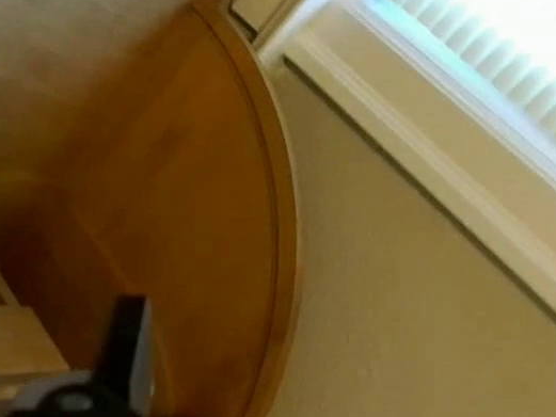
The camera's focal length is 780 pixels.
(1) Check whether the distance from the camera to the tan wall at pixel (437, 342) is below 20 inches.
Solution: No.
(2) Please tell me the depth of the point at (438, 203) as seen from the camera. Report lengths in inches. Reply in plain English.
Solution: Approximately 29.9 inches.
(3) what is distance of the point at (305, 363) to the camera
Report lengths in inches. Reply in plain English.
Solution: The depth is 30.4 inches.
